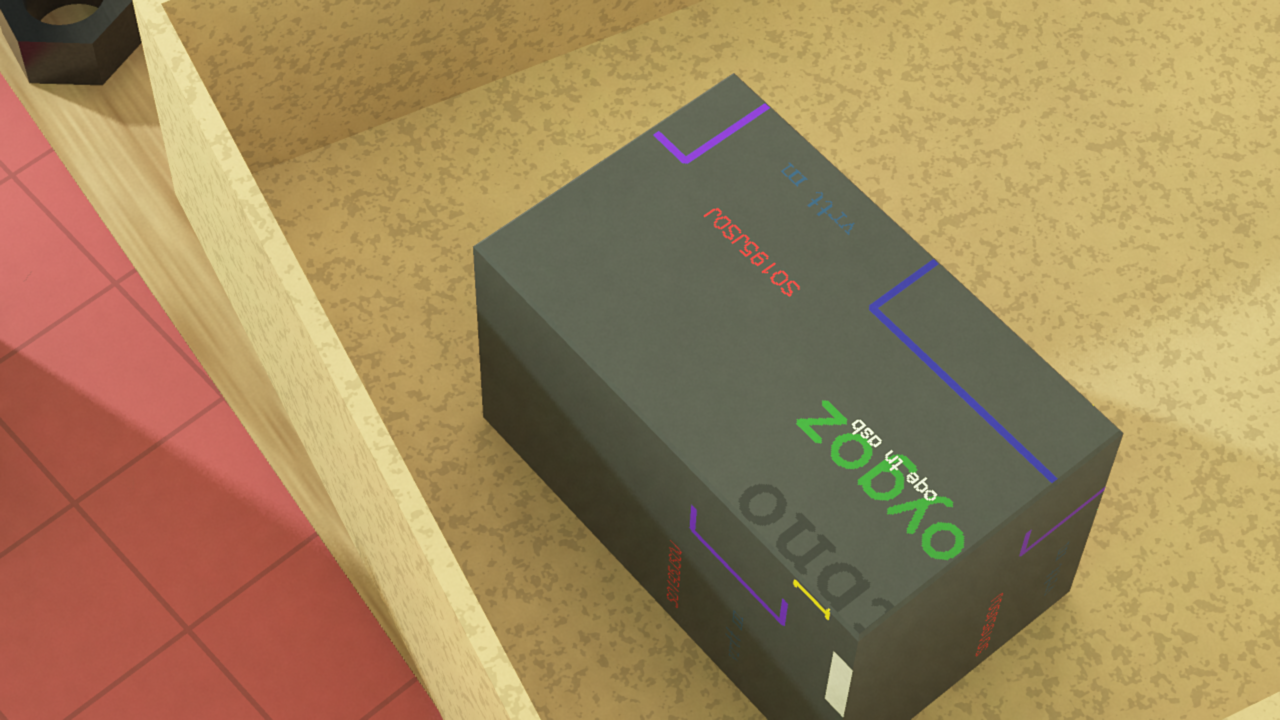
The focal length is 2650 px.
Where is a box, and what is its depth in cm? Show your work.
Location: (786, 415)
Opposite edges: (572, 180), (1006, 641)
Size in the image = √((1006 - 572)² + (641 - 180)²) = 633 px
Real size ≈ 13.8 cm
Distance = focal length · real size / size in the image = 2650 · 13.8 / 633 = 57.8 cm
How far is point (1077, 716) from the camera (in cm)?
57.7
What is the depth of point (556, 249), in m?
0.554
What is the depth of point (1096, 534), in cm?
60.1
